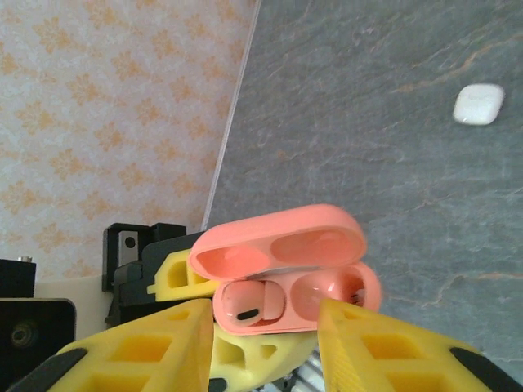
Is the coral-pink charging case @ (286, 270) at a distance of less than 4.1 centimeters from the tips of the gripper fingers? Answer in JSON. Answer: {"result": true}
